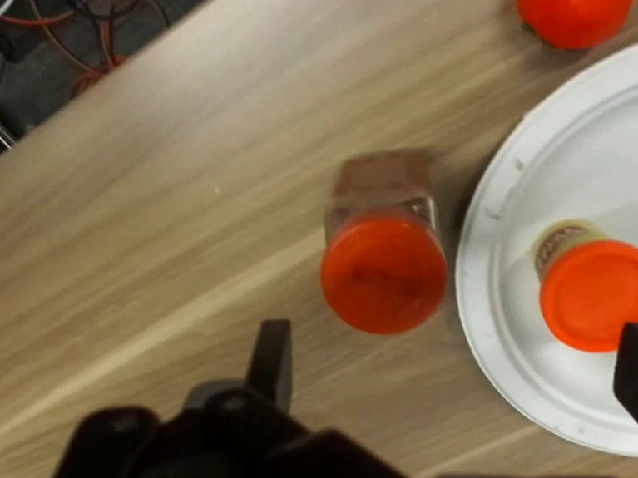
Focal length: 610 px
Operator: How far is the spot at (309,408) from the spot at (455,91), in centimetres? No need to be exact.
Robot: 20 centimetres
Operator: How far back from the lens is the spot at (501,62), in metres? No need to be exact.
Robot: 0.28 metres
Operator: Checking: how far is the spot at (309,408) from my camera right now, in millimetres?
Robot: 358 millimetres
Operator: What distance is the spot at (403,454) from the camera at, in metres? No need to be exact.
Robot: 0.36 metres
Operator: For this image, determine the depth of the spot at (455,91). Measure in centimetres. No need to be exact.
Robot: 29 centimetres
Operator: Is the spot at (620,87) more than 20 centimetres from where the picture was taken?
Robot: yes
